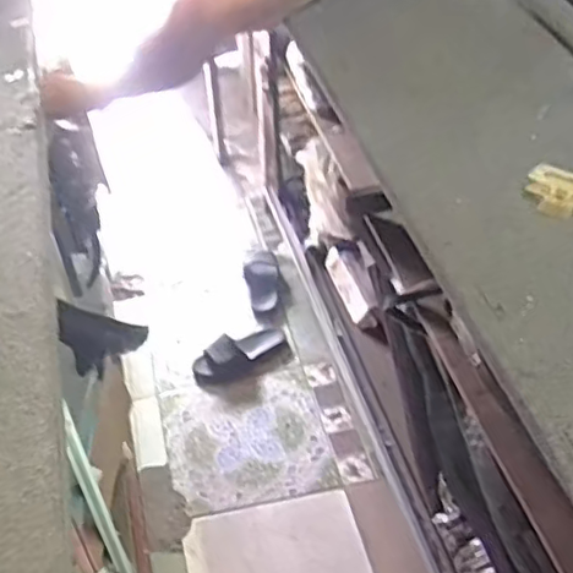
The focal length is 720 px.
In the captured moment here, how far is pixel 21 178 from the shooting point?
0.800 meters

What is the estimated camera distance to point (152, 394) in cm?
190.5

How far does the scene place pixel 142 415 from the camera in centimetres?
184.3

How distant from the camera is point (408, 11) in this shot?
1.274m

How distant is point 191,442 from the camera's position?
176.3 centimetres

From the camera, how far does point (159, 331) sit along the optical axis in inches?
81.47

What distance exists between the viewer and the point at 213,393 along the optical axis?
185.9cm

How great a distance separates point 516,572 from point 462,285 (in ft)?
2.356

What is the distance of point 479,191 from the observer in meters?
0.915

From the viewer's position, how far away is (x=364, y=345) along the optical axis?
1.808 meters

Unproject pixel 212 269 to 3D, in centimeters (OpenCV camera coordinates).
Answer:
(-23.2, -3.8, 224.2)

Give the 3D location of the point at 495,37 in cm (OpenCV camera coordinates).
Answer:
(29.7, -34.6, 118.2)

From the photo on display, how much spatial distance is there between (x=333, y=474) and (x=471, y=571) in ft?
1.424

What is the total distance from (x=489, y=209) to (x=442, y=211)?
51 millimetres

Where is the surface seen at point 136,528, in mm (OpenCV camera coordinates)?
(-318, 514, 1435)

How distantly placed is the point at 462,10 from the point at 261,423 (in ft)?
3.241
